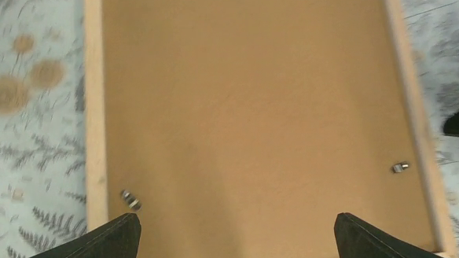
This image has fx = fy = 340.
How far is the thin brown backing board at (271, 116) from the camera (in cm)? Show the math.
Actual span ≈ 31.2 cm
Edge pixels: (106, 140), (403, 98)
Span in pixels = √((403 - 106)² + (140 - 98)²) = 300 px
Distance = focal length × actual span / span in pixels = 340 × 31.2 / 300 = 35.4 cm
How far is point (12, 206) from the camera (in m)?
0.288
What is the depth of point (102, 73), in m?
0.324
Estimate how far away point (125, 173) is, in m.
0.304
